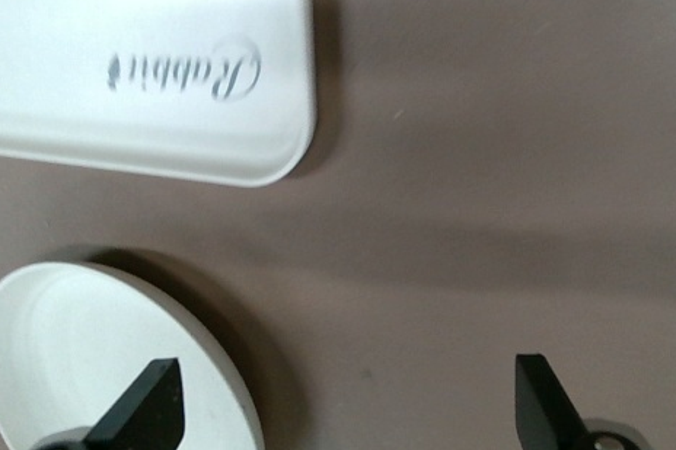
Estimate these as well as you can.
### How far must the arm move sideways so the gripper is aligned with the plate seen at (70, 332)?
left 18.0 cm

### Robot self-check: advance 32 cm in gripper direction; still short of the plate seen at (70, 332)? Answer yes or no.
no

